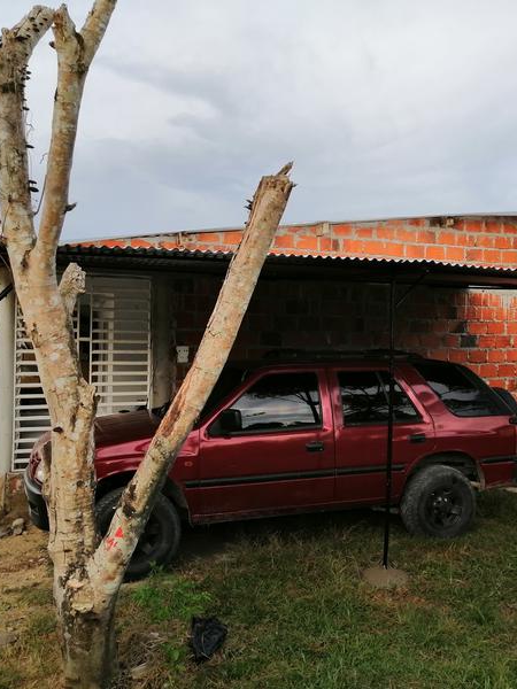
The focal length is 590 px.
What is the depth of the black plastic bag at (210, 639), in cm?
346.9
